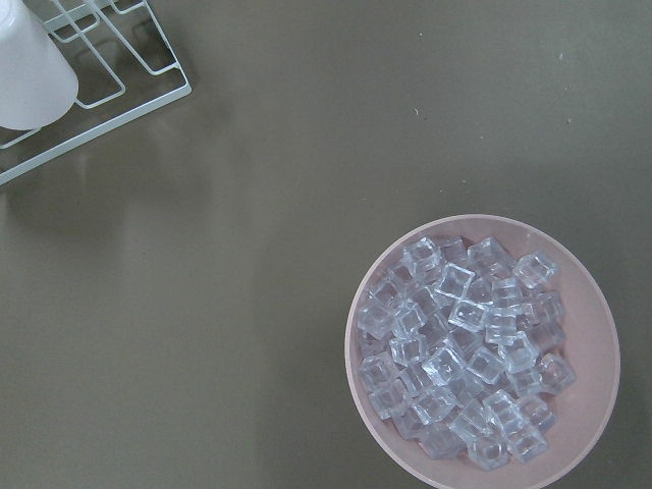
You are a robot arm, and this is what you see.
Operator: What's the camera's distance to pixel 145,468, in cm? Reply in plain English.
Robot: Pixel 145,468 sits about 40.8 centimetres away.
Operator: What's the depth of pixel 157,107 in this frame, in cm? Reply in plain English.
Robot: It's roughly 46.6 centimetres from the lens.
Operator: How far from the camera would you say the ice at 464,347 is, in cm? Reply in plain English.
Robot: Approximately 37.4 centimetres.
